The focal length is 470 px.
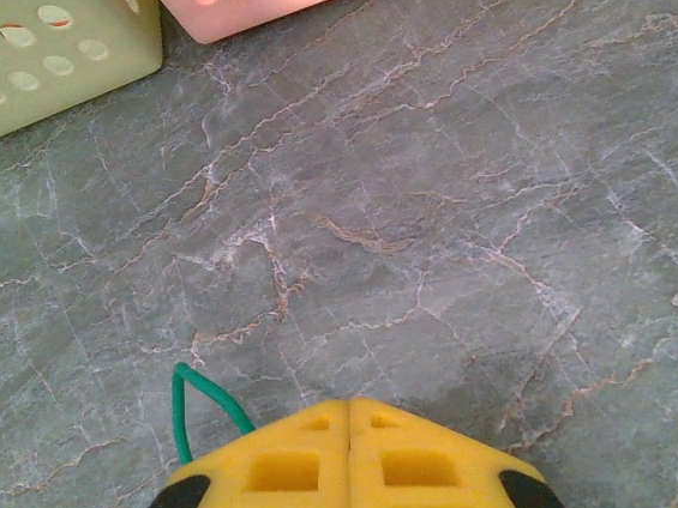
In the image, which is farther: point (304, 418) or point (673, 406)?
point (673, 406)

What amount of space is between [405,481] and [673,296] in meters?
0.081

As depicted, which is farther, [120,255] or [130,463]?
[120,255]

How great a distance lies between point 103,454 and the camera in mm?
141

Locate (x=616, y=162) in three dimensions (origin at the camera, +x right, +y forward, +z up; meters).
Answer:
(0.073, 0.120, 0.024)

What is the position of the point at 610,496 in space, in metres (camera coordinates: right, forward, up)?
(0.059, 0.101, -0.053)

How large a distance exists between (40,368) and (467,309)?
0.139m

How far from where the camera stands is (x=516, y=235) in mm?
123

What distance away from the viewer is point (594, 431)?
10.5cm

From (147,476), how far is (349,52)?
0.476 ft

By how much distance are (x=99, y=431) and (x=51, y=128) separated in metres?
0.122

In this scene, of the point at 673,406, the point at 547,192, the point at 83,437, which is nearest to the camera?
the point at 673,406

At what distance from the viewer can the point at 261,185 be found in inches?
5.96

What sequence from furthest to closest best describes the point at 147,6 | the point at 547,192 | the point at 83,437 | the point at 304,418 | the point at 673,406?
the point at 147,6
the point at 83,437
the point at 547,192
the point at 673,406
the point at 304,418

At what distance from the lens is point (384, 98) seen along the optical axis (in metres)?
0.147

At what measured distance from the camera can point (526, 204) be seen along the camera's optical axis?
124 mm

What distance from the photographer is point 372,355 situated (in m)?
0.126

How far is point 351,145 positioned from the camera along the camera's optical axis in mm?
146

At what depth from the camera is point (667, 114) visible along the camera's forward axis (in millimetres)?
120

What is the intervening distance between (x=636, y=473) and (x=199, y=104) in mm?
169

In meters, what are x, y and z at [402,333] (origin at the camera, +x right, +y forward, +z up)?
(0.017, 0.125, -0.021)

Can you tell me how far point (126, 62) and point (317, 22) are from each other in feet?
0.232
